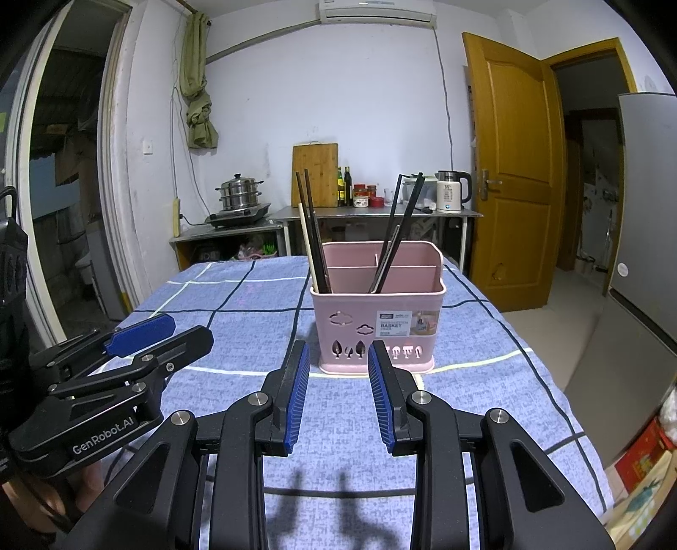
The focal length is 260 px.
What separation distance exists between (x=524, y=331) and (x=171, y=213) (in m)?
2.123

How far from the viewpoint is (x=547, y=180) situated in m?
1.081

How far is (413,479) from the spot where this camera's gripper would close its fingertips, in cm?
12.8

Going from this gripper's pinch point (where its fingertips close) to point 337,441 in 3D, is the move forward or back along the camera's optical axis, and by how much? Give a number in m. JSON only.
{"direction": "forward", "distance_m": 0.064}

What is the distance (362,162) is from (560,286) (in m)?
2.020

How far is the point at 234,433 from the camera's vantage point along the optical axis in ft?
0.206

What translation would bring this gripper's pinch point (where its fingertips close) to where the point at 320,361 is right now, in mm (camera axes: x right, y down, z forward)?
(-18, 50, 155)

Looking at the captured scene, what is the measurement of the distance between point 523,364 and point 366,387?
0.619 feet

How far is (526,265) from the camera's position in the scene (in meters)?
1.310

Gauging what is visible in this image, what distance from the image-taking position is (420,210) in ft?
4.032

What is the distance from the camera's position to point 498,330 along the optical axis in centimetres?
30.0

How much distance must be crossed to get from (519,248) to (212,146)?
199.2 cm

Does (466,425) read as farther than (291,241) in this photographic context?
No

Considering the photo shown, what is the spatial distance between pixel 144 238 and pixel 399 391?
4.424ft

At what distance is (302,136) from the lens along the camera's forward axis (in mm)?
1375

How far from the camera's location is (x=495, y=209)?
47.09 inches

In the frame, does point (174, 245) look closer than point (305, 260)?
No

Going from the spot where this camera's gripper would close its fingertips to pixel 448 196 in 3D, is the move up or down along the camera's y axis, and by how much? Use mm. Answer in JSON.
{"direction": "up", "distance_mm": 460}

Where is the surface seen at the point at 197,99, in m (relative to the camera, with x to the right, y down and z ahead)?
(-0.863, -1.158, 1.149)

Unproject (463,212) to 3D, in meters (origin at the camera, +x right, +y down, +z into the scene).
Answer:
(0.638, -0.360, 1.153)

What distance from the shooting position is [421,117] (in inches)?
51.79

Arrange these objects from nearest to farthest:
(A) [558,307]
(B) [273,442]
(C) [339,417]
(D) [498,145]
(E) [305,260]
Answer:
(B) [273,442] → (C) [339,417] → (E) [305,260] → (D) [498,145] → (A) [558,307]

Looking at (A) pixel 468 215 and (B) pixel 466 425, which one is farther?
(A) pixel 468 215

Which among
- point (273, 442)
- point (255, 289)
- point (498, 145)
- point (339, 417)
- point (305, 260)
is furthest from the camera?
point (498, 145)

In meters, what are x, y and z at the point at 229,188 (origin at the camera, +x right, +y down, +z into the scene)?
(-0.553, -0.503, 1.217)

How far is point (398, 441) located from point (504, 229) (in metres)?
1.545

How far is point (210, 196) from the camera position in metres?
1.487
